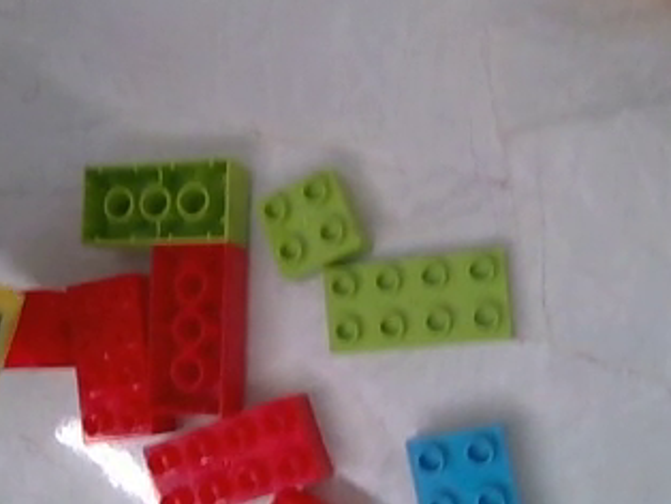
Next, the distance between pixel <3, 483> and pixel <276, 35>. Answer in centimetres. Round it. Digits only. Answer: 22
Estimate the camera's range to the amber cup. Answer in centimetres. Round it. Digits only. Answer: Amber cup not visible.
Please report the distance between the lens and the upturned green brick. Answer in centimetres. Round it. Digits only. Answer: 33
So how far away from us is pixel <142, 118> in this picture? Answer in centimetres. Round it. Digits only. Answer: 35
